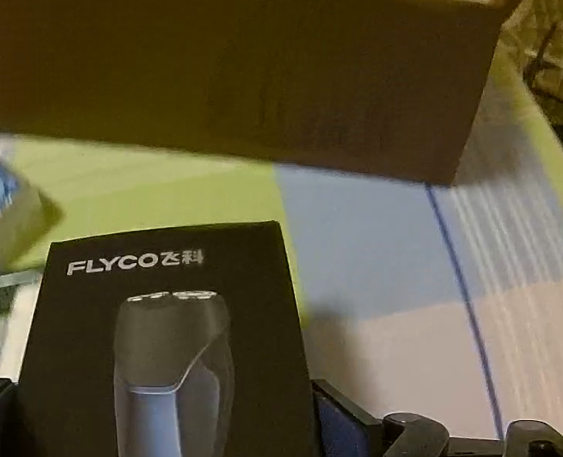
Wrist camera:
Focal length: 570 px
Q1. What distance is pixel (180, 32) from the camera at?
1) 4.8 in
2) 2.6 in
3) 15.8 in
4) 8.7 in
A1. 4

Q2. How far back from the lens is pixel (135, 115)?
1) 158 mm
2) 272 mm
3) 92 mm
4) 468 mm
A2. 2

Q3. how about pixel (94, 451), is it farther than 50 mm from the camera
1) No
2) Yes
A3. 2

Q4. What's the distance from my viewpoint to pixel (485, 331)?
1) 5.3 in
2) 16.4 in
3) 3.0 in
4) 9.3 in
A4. 4

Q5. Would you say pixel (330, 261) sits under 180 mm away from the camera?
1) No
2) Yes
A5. 1

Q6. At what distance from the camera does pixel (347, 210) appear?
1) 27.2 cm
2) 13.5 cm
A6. 1

